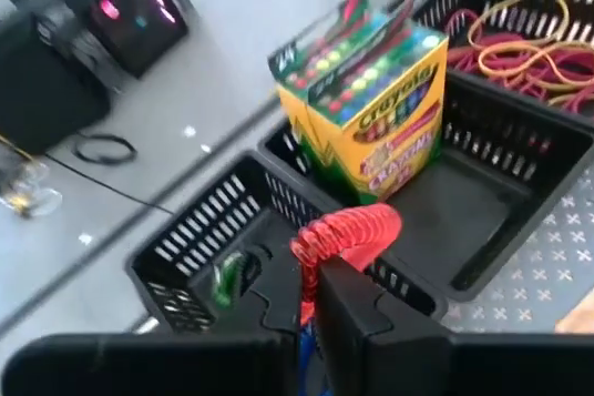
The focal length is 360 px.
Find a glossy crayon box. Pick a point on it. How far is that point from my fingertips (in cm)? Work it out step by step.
Where the fingertips would meet: pixel (307, 265), depth: about 11.0 cm
Glossy crayon box: pixel (358, 72), depth: about 18.3 cm
Forward = object depth - fingertip depth = 18.3 - 11.0 = 7.3 cm
Right of the fingertips: about 3.3 cm
Down from the fingertips: about -8.5 cm
Distance = sqrt(forward^2 + right^2 + down^2) = sqrt(7.3^2 + 3.3^2 + (-8.5)^2) = 11.7 cm
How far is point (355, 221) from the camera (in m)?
0.104
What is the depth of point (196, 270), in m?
0.262
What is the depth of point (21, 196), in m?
2.049
